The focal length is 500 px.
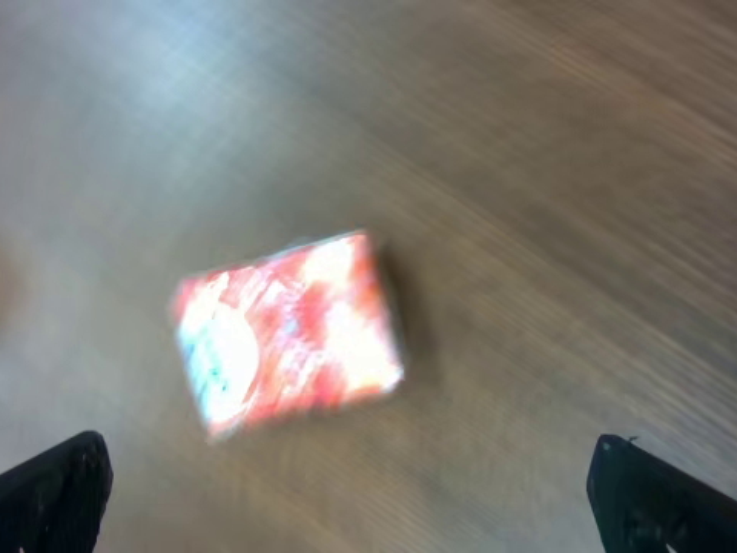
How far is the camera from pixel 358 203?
19.3cm

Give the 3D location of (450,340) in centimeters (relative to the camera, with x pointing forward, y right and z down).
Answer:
(19.3, 3.1, 2.4)

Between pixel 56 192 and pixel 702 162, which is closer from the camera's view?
pixel 702 162

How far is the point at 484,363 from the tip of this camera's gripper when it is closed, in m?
0.108

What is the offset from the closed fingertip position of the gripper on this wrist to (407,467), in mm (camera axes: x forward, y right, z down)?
(104, 19, 42)

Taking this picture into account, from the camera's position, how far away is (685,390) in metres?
0.184

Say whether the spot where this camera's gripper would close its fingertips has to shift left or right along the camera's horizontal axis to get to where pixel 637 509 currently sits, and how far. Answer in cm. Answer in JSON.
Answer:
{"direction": "right", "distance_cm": 4.7}

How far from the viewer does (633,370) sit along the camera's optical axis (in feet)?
0.609

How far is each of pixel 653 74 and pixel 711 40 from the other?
0.069ft

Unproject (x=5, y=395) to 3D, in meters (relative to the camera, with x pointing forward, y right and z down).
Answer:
(0.219, -0.165, 0.054)

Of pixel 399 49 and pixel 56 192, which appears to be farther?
pixel 56 192

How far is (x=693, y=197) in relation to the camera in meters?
0.178

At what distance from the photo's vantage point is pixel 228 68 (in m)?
0.195

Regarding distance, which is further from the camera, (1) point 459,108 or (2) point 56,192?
(2) point 56,192

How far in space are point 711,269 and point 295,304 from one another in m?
0.147

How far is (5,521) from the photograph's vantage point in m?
0.066

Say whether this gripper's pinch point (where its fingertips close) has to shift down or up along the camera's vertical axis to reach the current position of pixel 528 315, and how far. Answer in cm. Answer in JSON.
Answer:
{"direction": "up", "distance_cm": 2.0}

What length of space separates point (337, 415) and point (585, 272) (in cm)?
11.0

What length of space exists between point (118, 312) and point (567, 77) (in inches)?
7.89

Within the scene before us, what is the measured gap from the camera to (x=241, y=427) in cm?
20.6

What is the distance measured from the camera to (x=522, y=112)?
0.183 metres

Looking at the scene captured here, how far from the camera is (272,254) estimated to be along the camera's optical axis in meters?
0.199

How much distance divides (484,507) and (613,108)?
157 mm

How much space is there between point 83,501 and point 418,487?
141 millimetres

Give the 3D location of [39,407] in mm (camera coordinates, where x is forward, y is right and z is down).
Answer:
(217, -148, 59)
